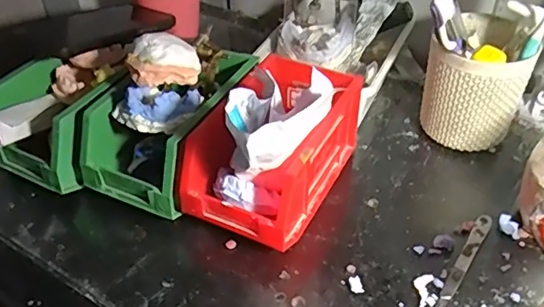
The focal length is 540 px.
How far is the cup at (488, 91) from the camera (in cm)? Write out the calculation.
Edge pixels: (497, 17), (444, 146)
Actual size: about 14.2 cm
Size in the image = sqrt((497 - 444)^2 + (146 - 17)^2) = 139 px
Depth = focal length * actual size / size in the image = 540 * 14.2 / 139 = 55.2 cm
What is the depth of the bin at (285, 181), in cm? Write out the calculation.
Edge pixels: (302, 62), (234, 233)
Actual size: about 16.9 cm
Size in the image = sqrt((302 - 234)^2 + (233 - 62)^2) = 184 px
Depth = focal length * actual size / size in the image = 540 * 16.9 / 184 = 49.6 cm
